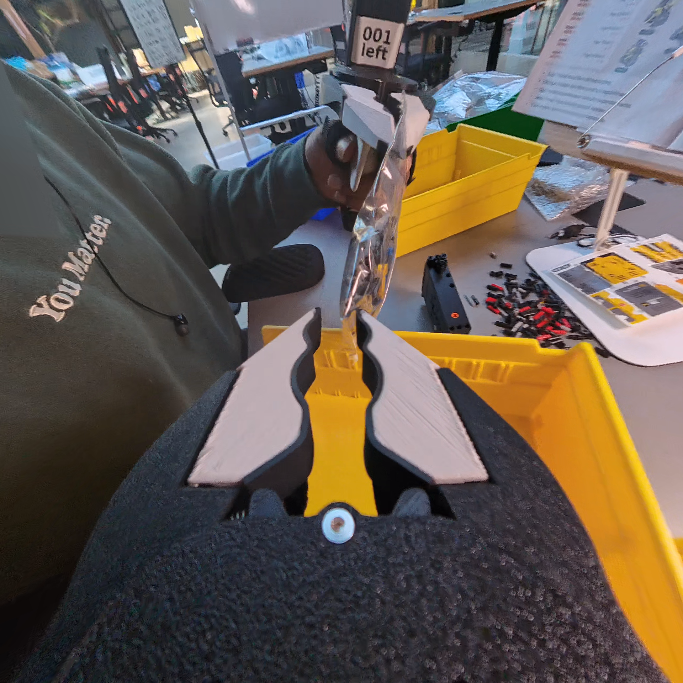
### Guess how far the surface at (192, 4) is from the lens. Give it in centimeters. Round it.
Approximately 168 centimeters

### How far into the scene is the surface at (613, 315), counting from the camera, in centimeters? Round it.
Approximately 34 centimeters

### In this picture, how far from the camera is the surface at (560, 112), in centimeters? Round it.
Approximately 33 centimeters

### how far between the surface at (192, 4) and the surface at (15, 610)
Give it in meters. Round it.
Approximately 2.70 meters

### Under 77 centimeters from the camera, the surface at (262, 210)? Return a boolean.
True

